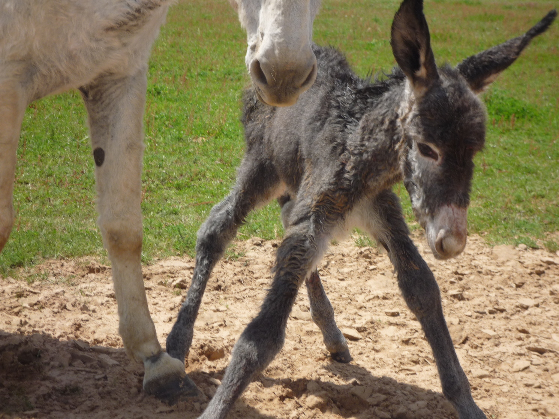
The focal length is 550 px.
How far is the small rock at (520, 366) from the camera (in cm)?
343.0
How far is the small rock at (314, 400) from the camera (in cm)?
297.7
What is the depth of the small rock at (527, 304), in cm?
415.2
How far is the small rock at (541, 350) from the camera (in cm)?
360.7
